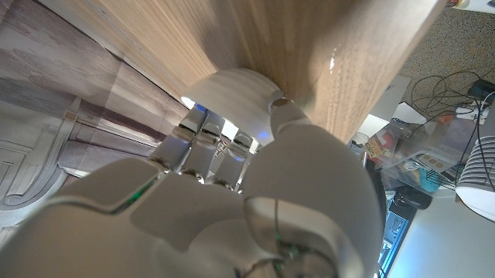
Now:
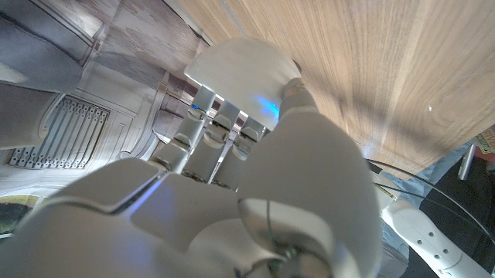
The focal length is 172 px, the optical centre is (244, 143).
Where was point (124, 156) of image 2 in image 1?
[13, 200]
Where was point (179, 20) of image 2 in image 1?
[92, 43]
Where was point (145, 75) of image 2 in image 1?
[45, 102]
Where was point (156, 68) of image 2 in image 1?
[62, 94]
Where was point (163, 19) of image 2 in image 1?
[69, 42]
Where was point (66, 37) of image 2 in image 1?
out of view
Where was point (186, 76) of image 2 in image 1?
[103, 102]
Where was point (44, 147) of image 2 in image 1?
out of view
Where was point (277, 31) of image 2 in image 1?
[187, 79]
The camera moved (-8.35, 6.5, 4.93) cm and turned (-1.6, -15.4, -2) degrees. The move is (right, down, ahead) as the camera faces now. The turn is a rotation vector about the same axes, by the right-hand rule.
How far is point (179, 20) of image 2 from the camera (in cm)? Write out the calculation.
In image 1: (92, 43)
Lens distortion: small, but non-square pixels can throw off triangulation
Depth: about 56.8 cm
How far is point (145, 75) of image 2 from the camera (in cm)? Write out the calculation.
In image 1: (45, 102)
Lens distortion: small, but non-square pixels can throw off triangulation
Depth: about 54.5 cm
